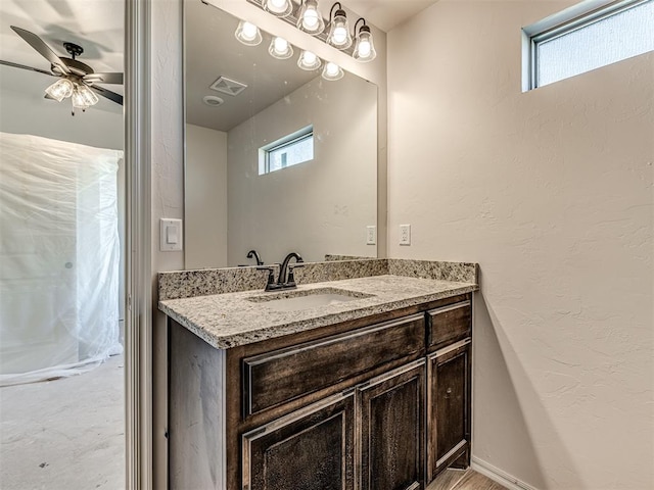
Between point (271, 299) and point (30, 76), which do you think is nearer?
point (271, 299)

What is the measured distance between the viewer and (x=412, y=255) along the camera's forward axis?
1.81 meters

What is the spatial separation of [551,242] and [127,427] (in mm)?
1791

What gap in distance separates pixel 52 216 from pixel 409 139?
3.12 metres

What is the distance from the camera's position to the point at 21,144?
265 cm

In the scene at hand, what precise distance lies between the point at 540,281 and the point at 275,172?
130 centimetres

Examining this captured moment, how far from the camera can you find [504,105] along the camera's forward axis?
1.43m

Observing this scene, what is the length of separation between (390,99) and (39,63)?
9.41 feet

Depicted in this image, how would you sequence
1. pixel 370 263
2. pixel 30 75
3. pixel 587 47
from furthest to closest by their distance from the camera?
pixel 30 75
pixel 370 263
pixel 587 47

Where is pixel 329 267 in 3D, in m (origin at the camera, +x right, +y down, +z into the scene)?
(0.01, 0.12, 1.69)

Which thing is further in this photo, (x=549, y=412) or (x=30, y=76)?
(x=30, y=76)

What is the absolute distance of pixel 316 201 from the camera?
5.74 feet

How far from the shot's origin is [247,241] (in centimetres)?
144

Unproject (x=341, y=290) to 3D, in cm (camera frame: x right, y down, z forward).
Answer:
(7, 21, 148)

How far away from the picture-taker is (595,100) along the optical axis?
3.90ft

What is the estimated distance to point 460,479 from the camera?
1472 mm

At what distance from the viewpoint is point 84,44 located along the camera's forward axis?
2.27 m

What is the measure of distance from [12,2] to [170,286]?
2.12 metres

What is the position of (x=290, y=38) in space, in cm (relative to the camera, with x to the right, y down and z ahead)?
(-18, -101, 152)

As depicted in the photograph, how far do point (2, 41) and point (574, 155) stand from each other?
3.59 metres

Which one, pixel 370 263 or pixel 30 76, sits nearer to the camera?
pixel 370 263

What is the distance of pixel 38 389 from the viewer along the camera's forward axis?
235cm

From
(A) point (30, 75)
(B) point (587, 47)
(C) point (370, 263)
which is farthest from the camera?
(A) point (30, 75)
